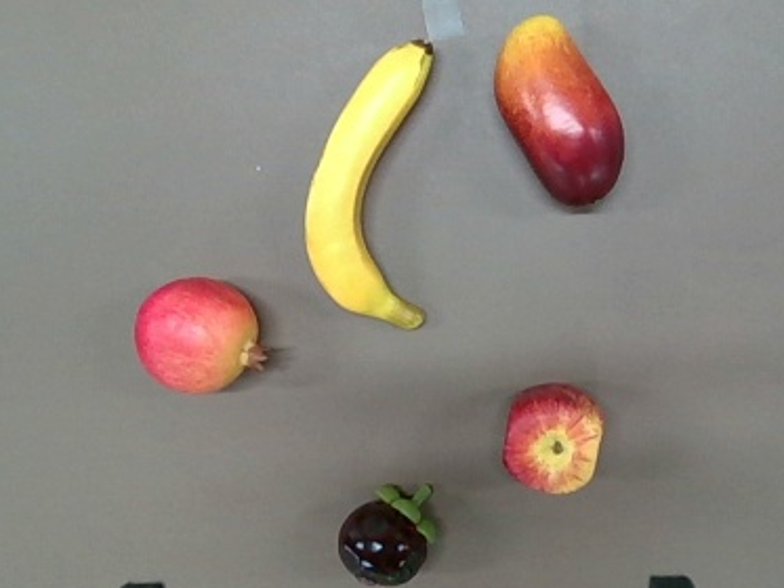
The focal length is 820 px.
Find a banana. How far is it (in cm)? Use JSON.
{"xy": [347, 271], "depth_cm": 53.6}
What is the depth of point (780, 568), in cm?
57.5
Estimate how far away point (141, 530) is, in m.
0.607
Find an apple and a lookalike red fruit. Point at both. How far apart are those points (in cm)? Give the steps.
Apple: pixel (553, 429), depth: about 51.3 cm
Lookalike red fruit: pixel (558, 112), depth: about 49.1 cm
Offset across the image: about 19.5 cm
Depth offset = 51.3 - 49.1 = 2.2 cm
Straight-line distance = sqrt(offset across the image^2 + depth offset^2) = sqrt(19.5^2 + 2.2^2) = 19.6 cm
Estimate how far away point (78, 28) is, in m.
0.557
